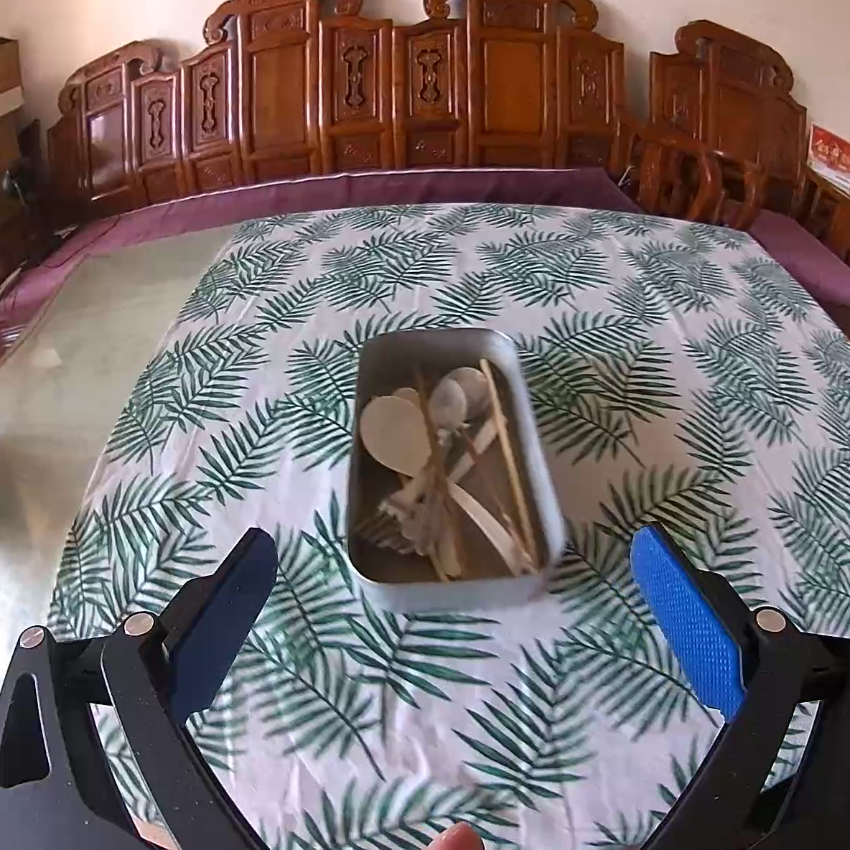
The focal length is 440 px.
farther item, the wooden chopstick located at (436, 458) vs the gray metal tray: The wooden chopstick
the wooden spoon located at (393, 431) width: 6cm
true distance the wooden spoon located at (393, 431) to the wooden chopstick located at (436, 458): 4cm
